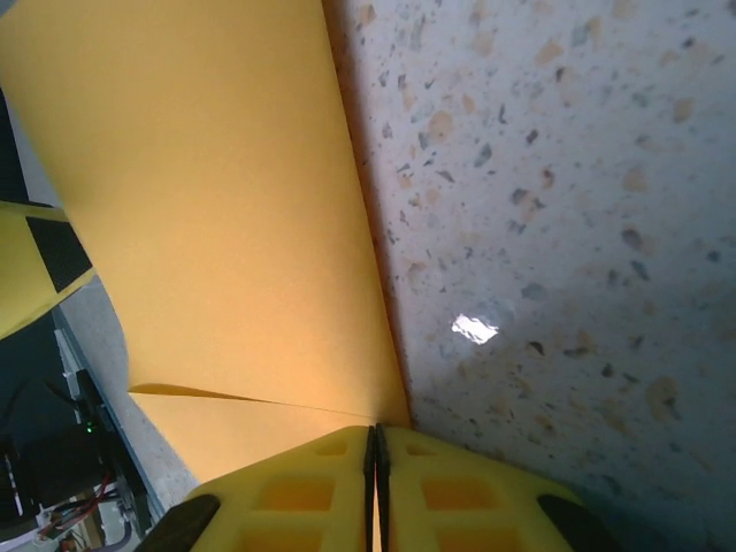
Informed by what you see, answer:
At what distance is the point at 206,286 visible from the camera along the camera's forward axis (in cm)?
11.1

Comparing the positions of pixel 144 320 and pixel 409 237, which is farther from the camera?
pixel 144 320

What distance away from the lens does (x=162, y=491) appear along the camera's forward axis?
0.316 meters

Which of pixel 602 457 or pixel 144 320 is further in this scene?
pixel 144 320

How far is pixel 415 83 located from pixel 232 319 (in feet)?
0.225

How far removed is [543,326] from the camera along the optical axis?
63 millimetres

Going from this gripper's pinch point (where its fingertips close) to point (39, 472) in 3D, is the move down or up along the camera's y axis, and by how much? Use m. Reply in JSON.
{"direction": "down", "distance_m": 0.132}

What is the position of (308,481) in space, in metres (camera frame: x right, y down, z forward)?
(-0.009, 0.031, 0.070)

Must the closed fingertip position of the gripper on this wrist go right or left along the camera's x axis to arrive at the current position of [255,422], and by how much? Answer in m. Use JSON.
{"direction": "left", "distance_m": 0.031}

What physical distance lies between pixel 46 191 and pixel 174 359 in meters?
0.401

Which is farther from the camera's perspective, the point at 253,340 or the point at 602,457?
the point at 253,340

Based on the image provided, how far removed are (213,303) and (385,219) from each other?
2.10 inches

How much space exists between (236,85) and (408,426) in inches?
2.91

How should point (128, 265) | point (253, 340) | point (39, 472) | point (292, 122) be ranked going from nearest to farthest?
1. point (292, 122)
2. point (253, 340)
3. point (128, 265)
4. point (39, 472)

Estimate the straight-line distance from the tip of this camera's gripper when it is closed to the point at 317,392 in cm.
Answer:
1.7

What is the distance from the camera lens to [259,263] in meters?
0.097

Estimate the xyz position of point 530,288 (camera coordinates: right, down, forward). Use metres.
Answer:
(0.023, 0.001, 0.064)

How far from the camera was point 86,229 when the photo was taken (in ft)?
0.441

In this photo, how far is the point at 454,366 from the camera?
0.078 meters

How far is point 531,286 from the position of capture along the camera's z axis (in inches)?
2.50

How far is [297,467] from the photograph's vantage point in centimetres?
7.1

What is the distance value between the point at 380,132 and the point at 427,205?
16mm

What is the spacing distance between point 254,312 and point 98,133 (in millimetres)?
63

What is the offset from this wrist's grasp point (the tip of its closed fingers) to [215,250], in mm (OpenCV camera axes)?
(-37, -42, 11)

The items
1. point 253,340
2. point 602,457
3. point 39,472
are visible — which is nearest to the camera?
point 602,457

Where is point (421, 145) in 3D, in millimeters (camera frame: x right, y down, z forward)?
(8, -22, 73)

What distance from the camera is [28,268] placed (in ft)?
0.532
